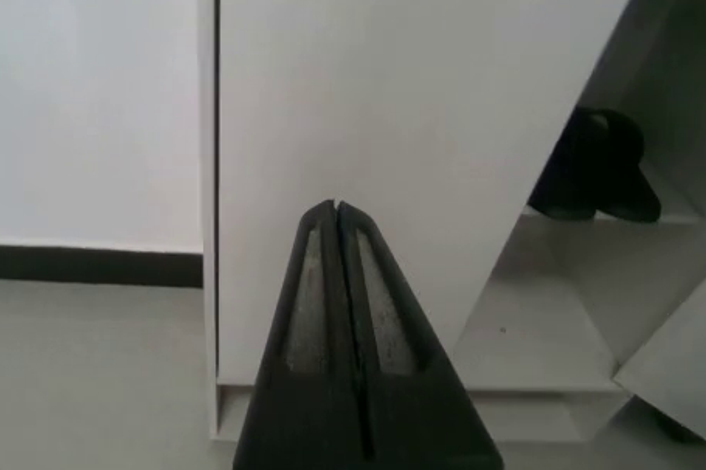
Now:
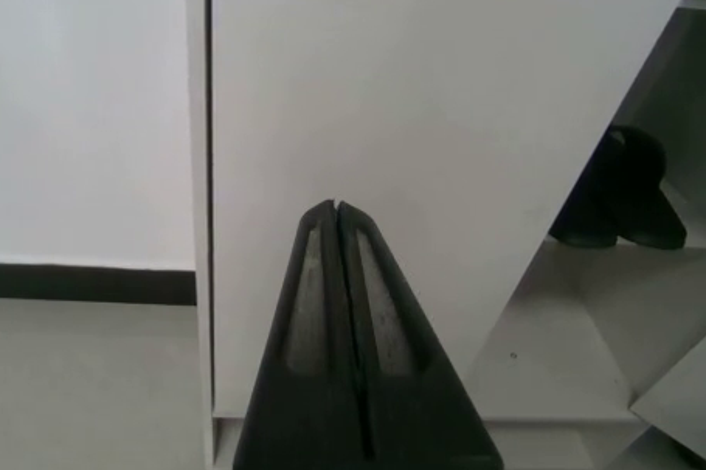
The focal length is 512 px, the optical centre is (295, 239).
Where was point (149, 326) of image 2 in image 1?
[155, 306]
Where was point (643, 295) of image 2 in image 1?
[625, 270]
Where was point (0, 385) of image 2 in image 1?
[14, 361]
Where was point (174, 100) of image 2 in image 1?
[179, 86]
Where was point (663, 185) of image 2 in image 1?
[642, 163]
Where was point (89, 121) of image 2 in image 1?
[98, 107]
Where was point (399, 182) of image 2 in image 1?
[389, 152]
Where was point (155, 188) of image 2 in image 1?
[161, 171]
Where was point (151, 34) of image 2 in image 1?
[158, 23]
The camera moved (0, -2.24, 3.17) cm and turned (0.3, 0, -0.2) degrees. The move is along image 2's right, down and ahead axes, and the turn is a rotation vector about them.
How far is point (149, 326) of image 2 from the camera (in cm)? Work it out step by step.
In image 1: (155, 306)
Lens distortion: small
With the camera's turn undone = (155, 306) rotated by (-0.3, 0, 0.2) degrees = (155, 308)
Shift in y = 308 - 326 = -18 px
Pixels from centre = 308 - 239 = 69 px
Depth = (focal length · move down - pixels from centre · move ahead) / shift = (512 · (-2.24) - 69 · 3.17) / (-18) = (-1146.88 - 218.73) / (-18) = -1365.61 / (-18) = 75.9 cm
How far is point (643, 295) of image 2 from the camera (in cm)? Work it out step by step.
In image 1: (625, 270)
Lens distortion: small
With the camera's turn undone = (625, 270) rotated by (-0.3, 0, 0.2) degrees = (625, 274)
Shift in y = 274 - 295 = -21 px
Pixels from centre = 274 - 239 = 35 px
Depth = (focal length · move down - pixels from centre · move ahead) / shift = (512 · (-2.24) - 35 · 3.17) / (-21) = (-1146.88 - 110.95) / (-21) = -1257.83 / (-21) = 59.9 cm
